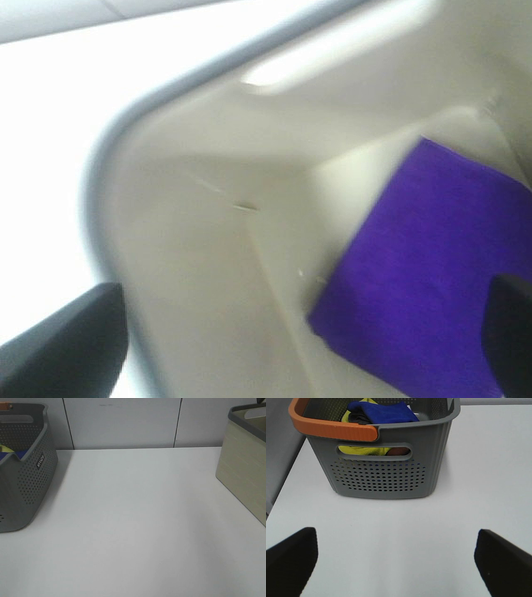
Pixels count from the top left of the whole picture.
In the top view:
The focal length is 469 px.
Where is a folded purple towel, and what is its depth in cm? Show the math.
Position in the image: (441, 282)
Opposite edges: (390, 384), (510, 178)
Size in the image = √((510 − 390)² + (384 − 178)²) = 238 px
Physical size ≈ 16.8 cm
Depth = focal length × physical size ÷ size in the image = 469 × 16.8 ÷ 238 = 33.1 cm
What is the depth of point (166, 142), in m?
0.211
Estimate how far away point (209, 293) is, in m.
0.263
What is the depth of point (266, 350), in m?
0.305
